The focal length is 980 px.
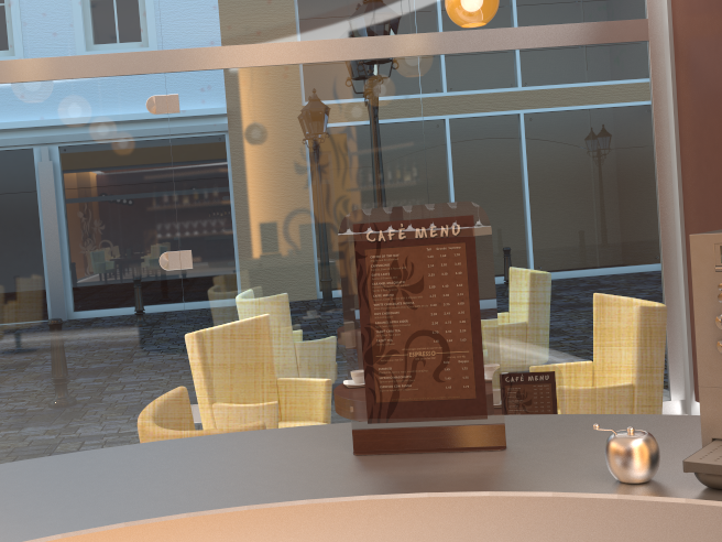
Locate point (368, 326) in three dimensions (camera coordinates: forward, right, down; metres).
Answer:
(1.66, 0.01, 0.09)

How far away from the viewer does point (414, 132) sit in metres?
6.37

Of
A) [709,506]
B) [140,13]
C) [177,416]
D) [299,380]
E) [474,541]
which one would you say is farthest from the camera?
[140,13]

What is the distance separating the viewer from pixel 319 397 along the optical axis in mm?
5016

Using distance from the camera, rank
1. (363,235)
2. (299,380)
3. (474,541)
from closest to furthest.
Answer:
(474,541)
(363,235)
(299,380)

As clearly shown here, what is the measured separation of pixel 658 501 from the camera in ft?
4.34

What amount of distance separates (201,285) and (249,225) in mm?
496

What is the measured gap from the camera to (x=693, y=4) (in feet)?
20.2

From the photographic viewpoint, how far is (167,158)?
6.19m

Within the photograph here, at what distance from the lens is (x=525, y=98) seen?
6.45 metres

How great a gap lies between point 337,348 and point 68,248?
1.84 meters

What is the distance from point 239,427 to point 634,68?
4955mm

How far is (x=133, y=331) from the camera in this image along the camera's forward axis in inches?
245

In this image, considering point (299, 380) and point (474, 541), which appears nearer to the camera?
point (474, 541)

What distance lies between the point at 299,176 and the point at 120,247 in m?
1.24

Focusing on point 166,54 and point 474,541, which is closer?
point 474,541

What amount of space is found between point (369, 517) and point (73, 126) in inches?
205

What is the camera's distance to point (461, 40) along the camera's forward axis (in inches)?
251

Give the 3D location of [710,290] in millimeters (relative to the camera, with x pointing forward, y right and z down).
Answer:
(1424, 500, 27)

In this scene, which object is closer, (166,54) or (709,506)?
(709,506)

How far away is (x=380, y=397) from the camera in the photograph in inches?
65.7

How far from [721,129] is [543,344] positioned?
174 cm

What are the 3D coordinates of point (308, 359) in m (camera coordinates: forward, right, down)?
(6.36, -0.34, 0.58)
